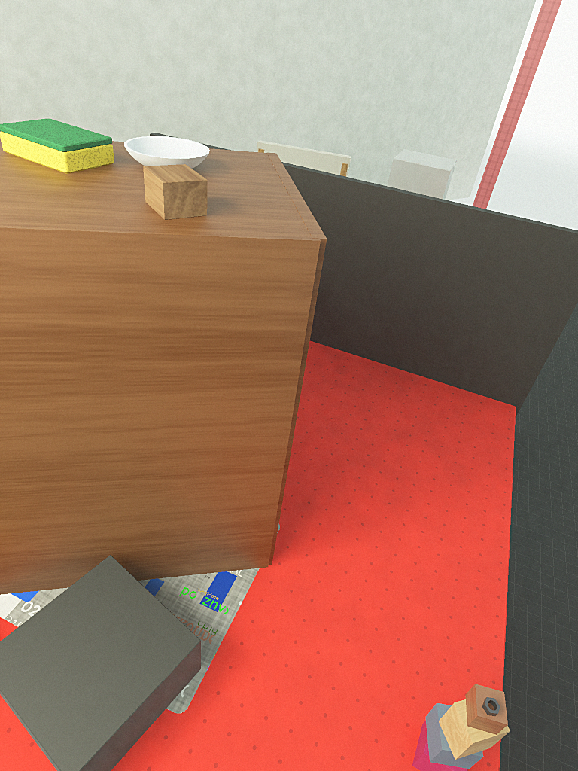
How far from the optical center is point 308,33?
3.090 metres

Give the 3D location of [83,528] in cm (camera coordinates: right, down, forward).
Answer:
(-25.2, 17.4, 59.6)

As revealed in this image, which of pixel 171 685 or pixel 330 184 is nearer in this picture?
pixel 171 685

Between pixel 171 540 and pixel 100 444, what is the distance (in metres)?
0.195

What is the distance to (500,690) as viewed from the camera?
0.631 meters

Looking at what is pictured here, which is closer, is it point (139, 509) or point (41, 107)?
point (139, 509)

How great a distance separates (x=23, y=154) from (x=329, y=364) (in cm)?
78.1

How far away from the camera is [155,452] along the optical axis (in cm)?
53.7

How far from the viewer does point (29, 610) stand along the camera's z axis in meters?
0.640

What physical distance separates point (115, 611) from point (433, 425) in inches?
27.71

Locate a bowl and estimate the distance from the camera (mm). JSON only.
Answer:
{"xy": [166, 150], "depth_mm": 547}

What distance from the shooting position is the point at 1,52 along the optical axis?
91.68 inches

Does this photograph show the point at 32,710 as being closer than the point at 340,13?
Yes

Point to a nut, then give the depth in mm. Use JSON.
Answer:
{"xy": [494, 704], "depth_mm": 457}

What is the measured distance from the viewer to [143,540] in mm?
632

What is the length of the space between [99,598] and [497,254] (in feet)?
2.920

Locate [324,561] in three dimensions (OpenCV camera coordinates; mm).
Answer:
(55, 269, 747)

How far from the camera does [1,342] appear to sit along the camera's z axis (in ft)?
1.382

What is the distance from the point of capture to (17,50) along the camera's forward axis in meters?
2.357
